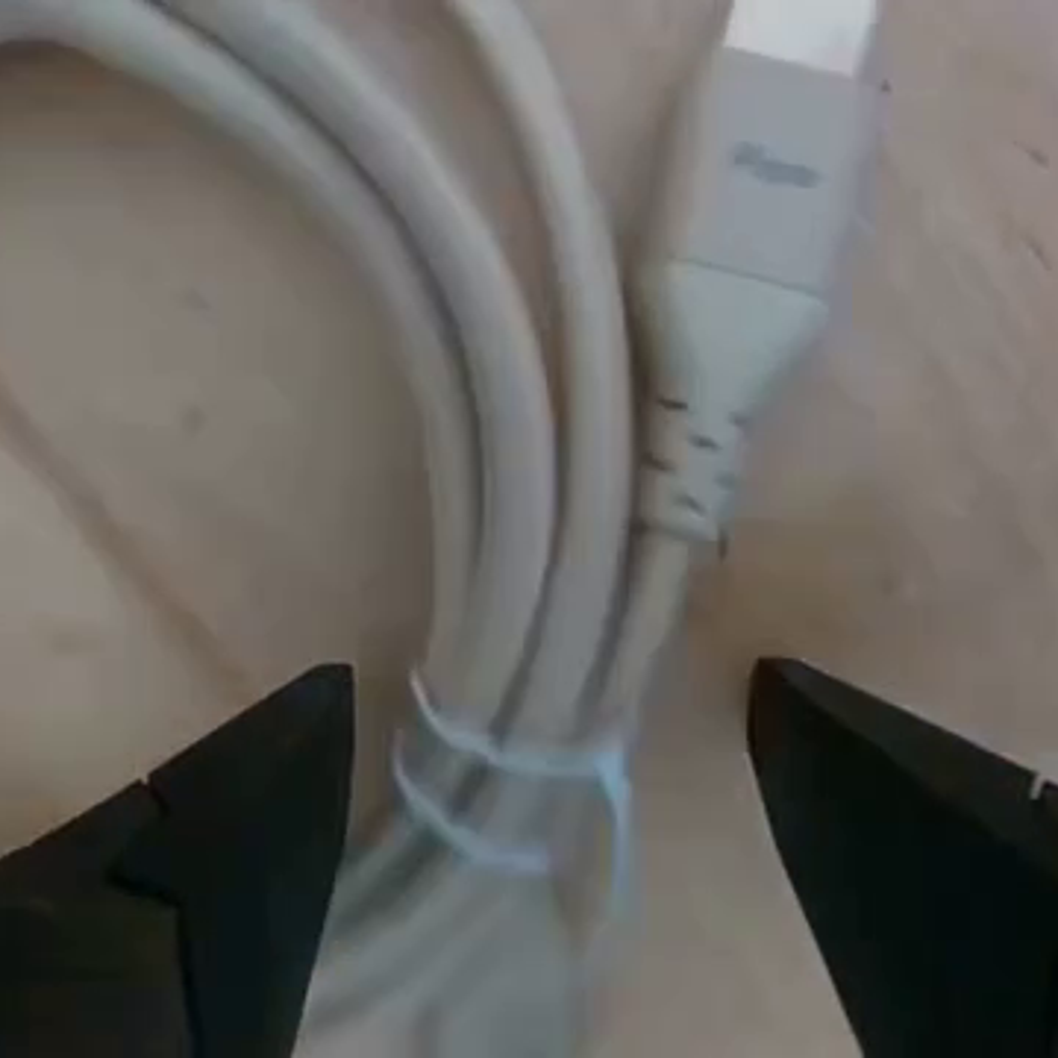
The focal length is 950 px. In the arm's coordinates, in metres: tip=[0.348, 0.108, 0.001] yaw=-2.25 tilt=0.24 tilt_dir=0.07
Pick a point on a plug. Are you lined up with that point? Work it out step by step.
Plug: pixel (756, 216)
Spot straight below the gripper: (550, 695)
Offset right in the picture ≈ 0.021 m
Offset up in the picture ≈ 0.053 m
Picture right, in the arm's axes = (cos(yaw), sin(yaw)) = (cos(-2.25), sin(-2.25)) = (-0.628, -0.778)
Picture up, in the arm's axes = (-sin(yaw), cos(yaw)) = (0.778, -0.628)
Move = offset right × picture right + offset up × picture up = 0.021 × (-0.628, -0.778) + 0.053 × (0.778, -0.628) = (0.028, -0.050) m
Target = tip + move = (0.348, 0.108) + (0.028, -0.050) = (0.376, 0.058) m
Distance to move = √(0.028² + (-0.050)²) = 0.057 m
Lined up (within 0.02 m)? 0.057 ≥ 0.02, so no
